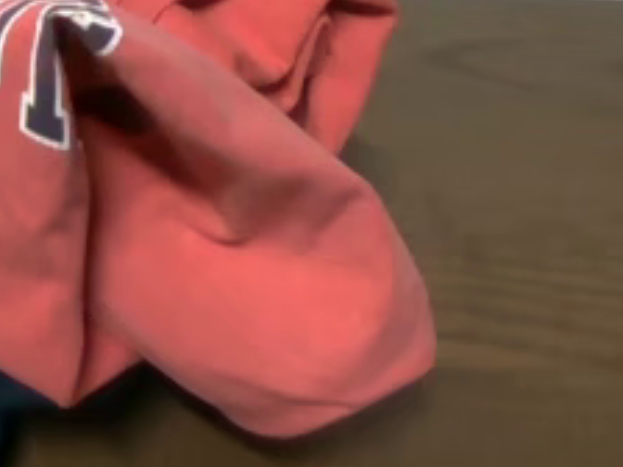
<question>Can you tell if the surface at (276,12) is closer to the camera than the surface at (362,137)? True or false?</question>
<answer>true</answer>
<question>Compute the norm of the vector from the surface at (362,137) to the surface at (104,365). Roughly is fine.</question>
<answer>23 centimetres</answer>
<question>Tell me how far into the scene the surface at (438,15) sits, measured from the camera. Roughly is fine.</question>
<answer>57 centimetres</answer>
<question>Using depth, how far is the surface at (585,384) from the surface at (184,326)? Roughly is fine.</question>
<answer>16 centimetres</answer>
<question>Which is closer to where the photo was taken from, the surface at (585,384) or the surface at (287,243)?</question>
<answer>the surface at (287,243)</answer>
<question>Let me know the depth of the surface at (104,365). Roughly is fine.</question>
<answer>25 centimetres</answer>
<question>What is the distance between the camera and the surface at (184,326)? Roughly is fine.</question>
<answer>25 centimetres</answer>
